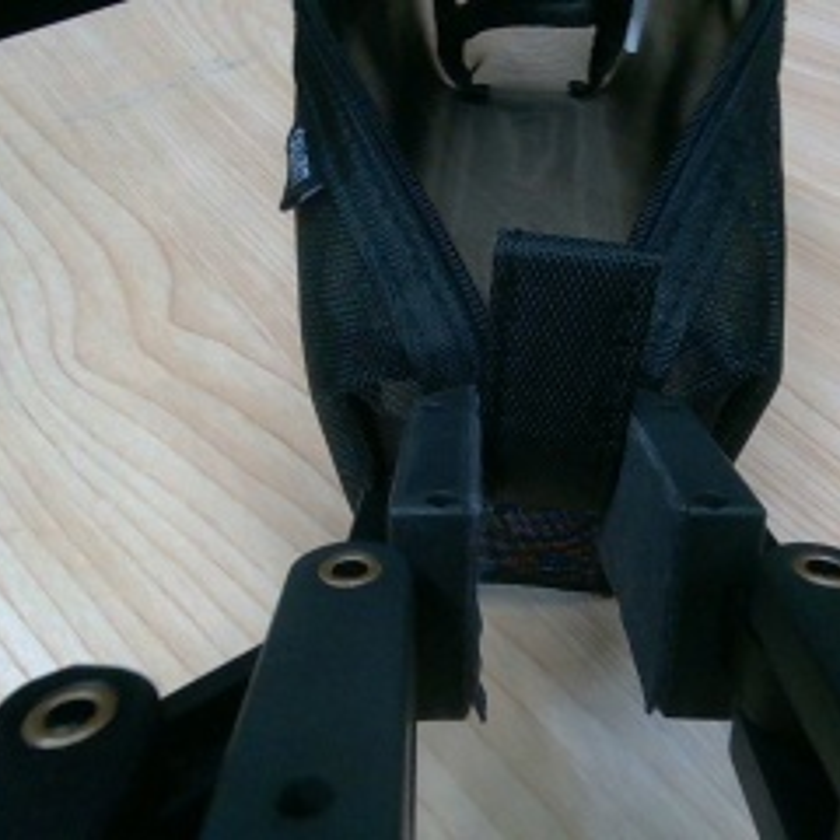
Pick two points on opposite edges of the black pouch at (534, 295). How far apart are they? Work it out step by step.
Real size ≈ 6.7 cm
Edges: (302, 295), (782, 295)
Apparent size = 782 − 302 = 480 px
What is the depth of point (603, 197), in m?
0.222
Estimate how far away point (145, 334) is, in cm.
19.6
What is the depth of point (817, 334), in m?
0.194
